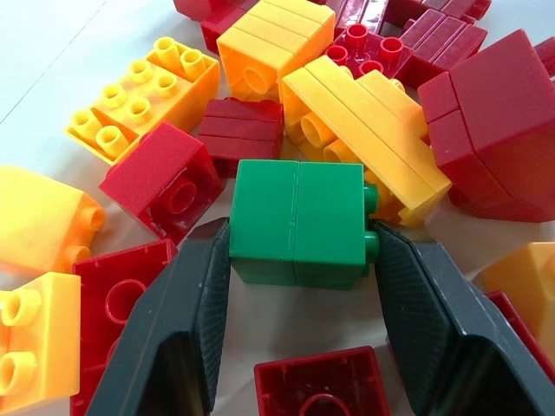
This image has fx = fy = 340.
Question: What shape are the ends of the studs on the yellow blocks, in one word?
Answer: Round

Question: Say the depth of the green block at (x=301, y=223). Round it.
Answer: 9 cm

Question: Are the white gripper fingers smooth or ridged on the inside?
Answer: The fingers are black, not white

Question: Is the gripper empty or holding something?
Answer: Holding something green

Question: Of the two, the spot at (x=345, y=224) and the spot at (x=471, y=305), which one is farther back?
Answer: the spot at (x=345, y=224)

